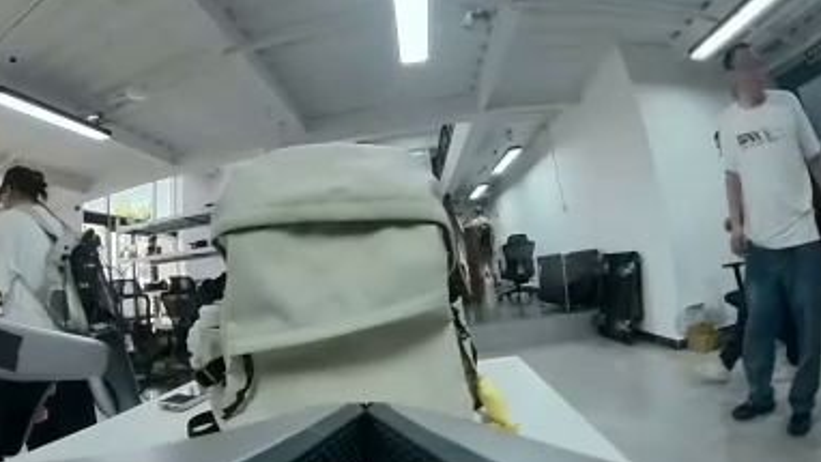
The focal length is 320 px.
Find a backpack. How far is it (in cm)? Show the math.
Position in the image: (329, 271)
Edge pixels: (224, 288), (447, 276)
Span in pixels = sqrt((447 - 224)^2 + (288 - 276)^2) = 223 px
Physical span ≈ 23.4 cm
Depth = focal length * physical span / span in pixels = 320 * 23.4 / 223 = 33.6 cm
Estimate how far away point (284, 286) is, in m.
0.317
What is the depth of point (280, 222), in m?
0.330
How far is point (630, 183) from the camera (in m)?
2.549
